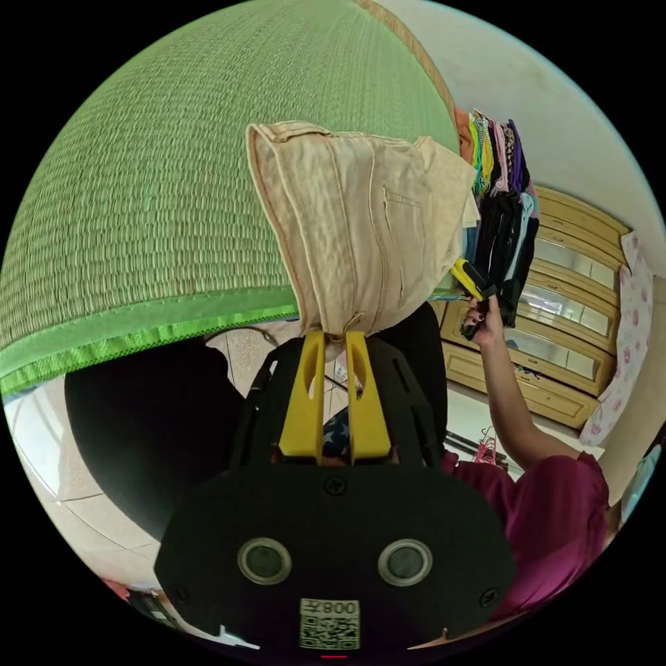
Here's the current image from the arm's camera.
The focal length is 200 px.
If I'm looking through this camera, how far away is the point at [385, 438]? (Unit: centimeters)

Around 6.6cm.

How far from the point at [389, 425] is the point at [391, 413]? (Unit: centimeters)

~0.6cm

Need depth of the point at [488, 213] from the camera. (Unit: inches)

It's roughly 30.2in from the lens.

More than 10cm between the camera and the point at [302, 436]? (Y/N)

N

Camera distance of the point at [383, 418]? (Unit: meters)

Estimated at 0.073m.

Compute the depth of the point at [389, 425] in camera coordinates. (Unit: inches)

Estimated at 2.8in.

